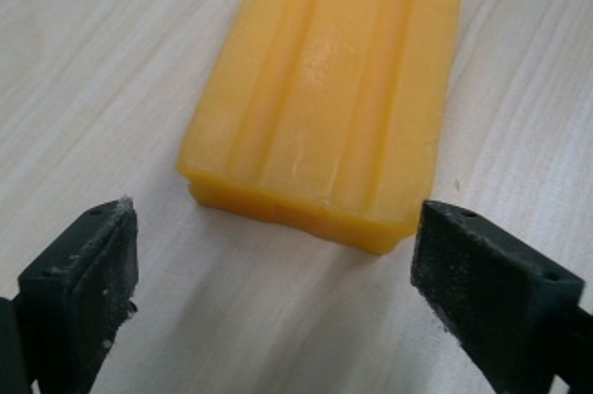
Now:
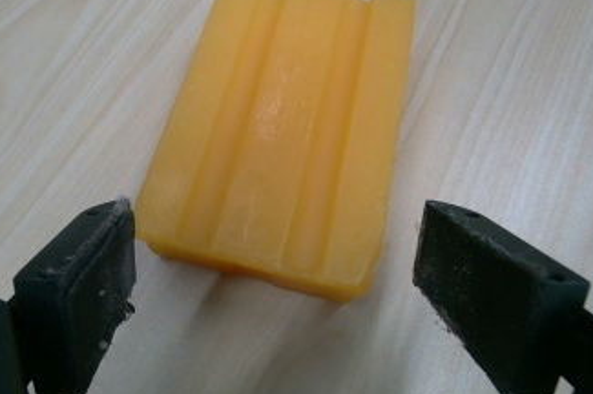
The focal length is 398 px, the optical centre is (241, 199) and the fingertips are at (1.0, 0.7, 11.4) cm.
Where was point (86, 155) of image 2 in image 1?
[125, 105]
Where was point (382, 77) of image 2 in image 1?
[431, 28]
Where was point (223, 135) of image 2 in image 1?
[271, 79]
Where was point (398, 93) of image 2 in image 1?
[447, 45]
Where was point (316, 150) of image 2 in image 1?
[365, 95]
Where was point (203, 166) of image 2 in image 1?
[251, 106]
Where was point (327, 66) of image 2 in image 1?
[375, 17]
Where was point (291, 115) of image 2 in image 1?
[340, 61]
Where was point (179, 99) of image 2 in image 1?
[227, 43]
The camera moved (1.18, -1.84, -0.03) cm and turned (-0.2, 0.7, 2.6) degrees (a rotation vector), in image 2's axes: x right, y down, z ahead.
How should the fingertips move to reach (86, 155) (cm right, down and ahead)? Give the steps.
Match in image 1: (125, 105)
Lens distortion: small
Corrected for the turn = (125, 105) rotated by (0.2, -0.7, -2.6) degrees = (115, 109)
Disparity in y = 109 - 155 = -46 px
Pixels from centre = 109 - 199 = -90 px
Depth = (focal length * move down - pixels from centre * move ahead) / disparity = (398 * (-1.84) - (-90) * (-0.03)) / (-46) = (-732.32 - 2.7) / (-46) = -735.02 / (-46) = 16.0 cm
Right of the camera = (x - centre x) * depth / focal length = (86 - 241) * 16.0 / 398 = -6.2 cm
Down from the camera = (y - centre y) * depth / focal length = (155 - 199) * 16.0 / 398 = -1.8 cm
Offset = (right, down, depth) - fingertips = (-6.2, -1.8, 16.0) - (1.0, 0.7, 11.4) = (-7.2, -2.5, 4.6) cm
Between the fingers? no
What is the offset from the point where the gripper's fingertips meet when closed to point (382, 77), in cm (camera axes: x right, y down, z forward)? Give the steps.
Match in image 1: (431, 28)
Lens distortion: small
Corrected for the turn = (431, 28) rotated by (0.2, -0.7, -2.6) degrees = (417, 19)
Disparity in y = 19 - 77 = -58 px
Pixels from centre = 19 - 199 = -180 px
Depth = (focal length * move down - pixels from centre * move ahead) / disparity = (398 * (-1.84) - (-180) * (-0.03)) / (-58) = (-732.32 - 5.4) / (-58) = -737.72 / (-58) = 12.7 cm
Right of the camera = (x - centre x) * depth / focal length = (382 - 241) * 12.7 / 398 = 4.5 cm
Down from the camera = (y - centre y) * depth / focal length = (77 - 199) * 12.7 / 398 = -3.9 cm
Offset = (right, down, depth) - fingertips = (4.5, -3.9, 12.7) - (1.0, 0.7, 11.4) = (3.5, -4.6, 1.3) cm
Between the fingers? no
